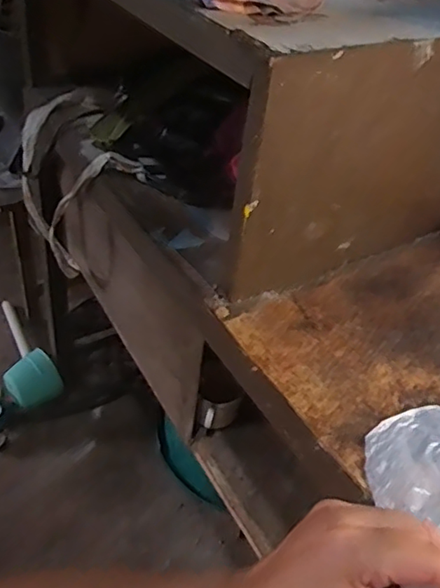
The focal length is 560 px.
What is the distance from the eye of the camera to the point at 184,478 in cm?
120.0

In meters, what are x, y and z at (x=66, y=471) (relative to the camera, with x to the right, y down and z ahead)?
(-0.327, 0.378, 1.228)

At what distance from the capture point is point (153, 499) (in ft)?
3.908

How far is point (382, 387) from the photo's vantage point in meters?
0.486

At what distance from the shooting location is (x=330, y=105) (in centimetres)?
44.9

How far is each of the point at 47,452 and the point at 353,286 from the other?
0.908 m

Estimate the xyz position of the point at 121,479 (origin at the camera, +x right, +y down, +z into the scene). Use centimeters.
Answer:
(-21.0, 39.4, 122.5)

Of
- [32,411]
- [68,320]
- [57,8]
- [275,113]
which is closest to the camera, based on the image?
[275,113]

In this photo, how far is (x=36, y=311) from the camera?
1.486 metres

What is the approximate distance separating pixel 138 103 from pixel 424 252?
18.40 inches

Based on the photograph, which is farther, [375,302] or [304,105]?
[375,302]

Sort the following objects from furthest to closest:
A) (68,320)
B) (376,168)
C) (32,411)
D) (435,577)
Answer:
(68,320) > (32,411) > (376,168) > (435,577)

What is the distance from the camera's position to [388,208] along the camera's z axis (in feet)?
1.972

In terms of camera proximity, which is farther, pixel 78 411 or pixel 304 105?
pixel 78 411

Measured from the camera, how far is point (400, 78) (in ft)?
1.565

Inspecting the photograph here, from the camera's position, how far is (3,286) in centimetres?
155.5

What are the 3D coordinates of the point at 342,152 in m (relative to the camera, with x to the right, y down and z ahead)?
(0.111, -0.128, 0.497)

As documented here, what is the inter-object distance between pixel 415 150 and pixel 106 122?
0.420 metres

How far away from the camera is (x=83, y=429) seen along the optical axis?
1.294 m

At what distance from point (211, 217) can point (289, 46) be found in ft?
0.898

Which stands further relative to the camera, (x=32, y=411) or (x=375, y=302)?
(x=32, y=411)

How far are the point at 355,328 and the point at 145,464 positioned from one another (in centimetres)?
84.3

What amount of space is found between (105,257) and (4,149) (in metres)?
0.579
